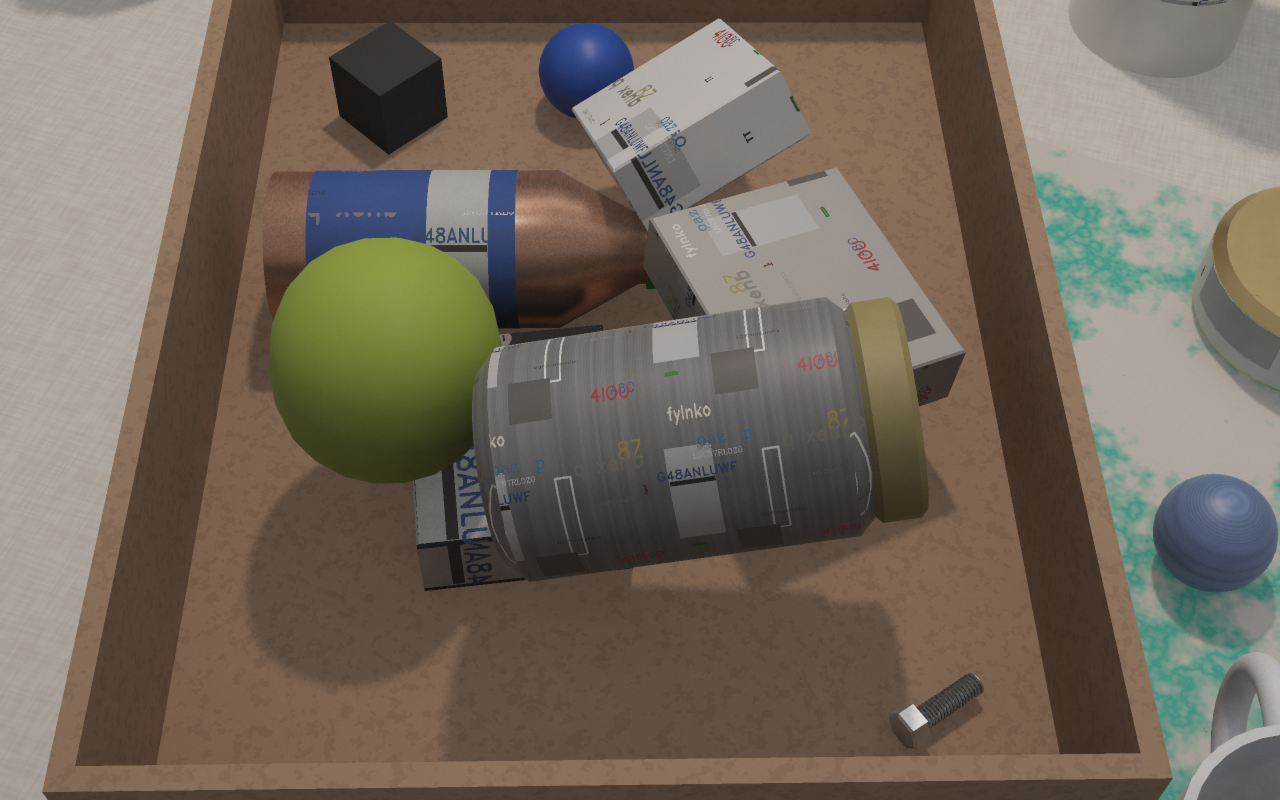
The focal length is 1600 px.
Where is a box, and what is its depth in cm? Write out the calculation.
Position in the image: (691, 121)
Edge pixels: (609, 170), (776, 69)
Apparent size = √((776 - 609)² + (170 - 69)²) = 195 px
Physical size ≈ 6.8 cm
Depth = focal length × physical size / apparent size = 1600 × 6.8 / 195 = 55.8 cm
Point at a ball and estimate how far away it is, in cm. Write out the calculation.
Position in the image: (581, 64)
Edge pixels: (545, 93), (615, 34)
Apparent size = √((615 - 545)² + (93 - 34)²) = 92 px
Physical size ≈ 3.8 cm
Depth = focal length × physical size / apparent size = 1600 × 3.8 / 92 = 66.1 cm
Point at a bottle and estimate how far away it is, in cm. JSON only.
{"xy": [474, 217], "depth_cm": 56.7}
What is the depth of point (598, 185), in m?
0.66
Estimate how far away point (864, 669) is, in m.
0.53
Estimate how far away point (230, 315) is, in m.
0.61
